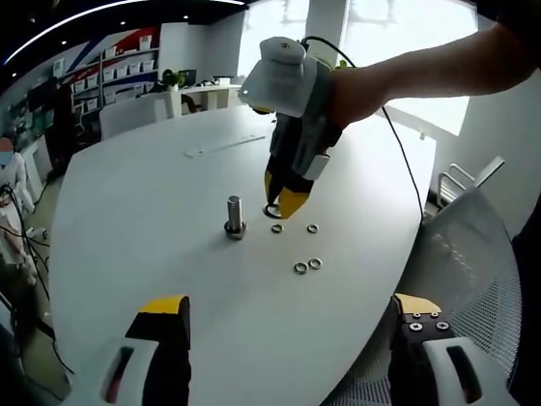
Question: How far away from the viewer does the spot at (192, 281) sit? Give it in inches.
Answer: approximately 10 in

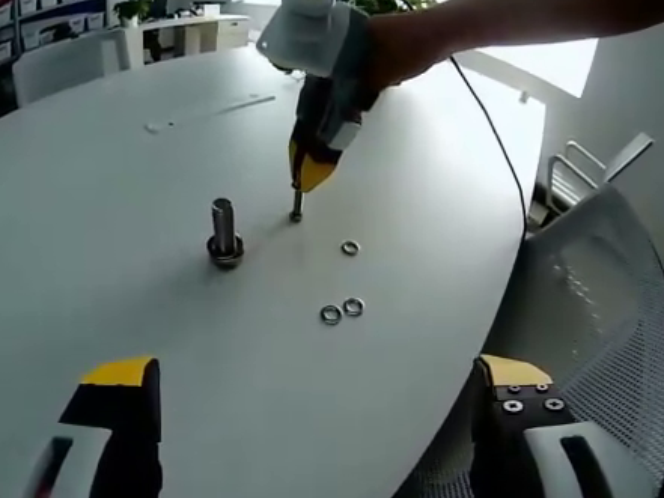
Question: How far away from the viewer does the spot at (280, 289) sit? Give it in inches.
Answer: approximately 12 in

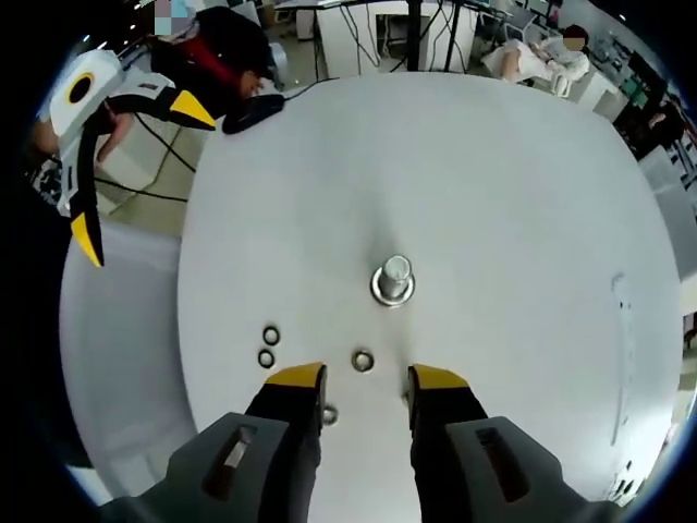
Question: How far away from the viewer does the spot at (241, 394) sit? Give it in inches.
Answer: approximately 7 in

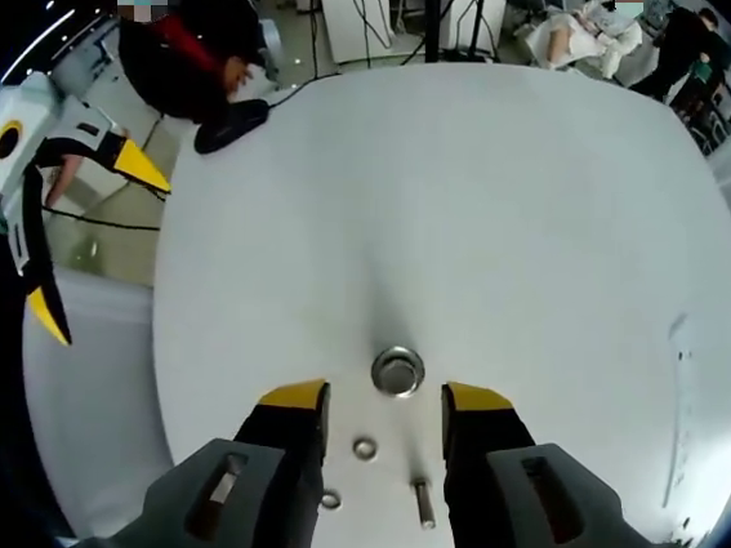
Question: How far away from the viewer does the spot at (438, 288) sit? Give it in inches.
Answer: approximately 8 in

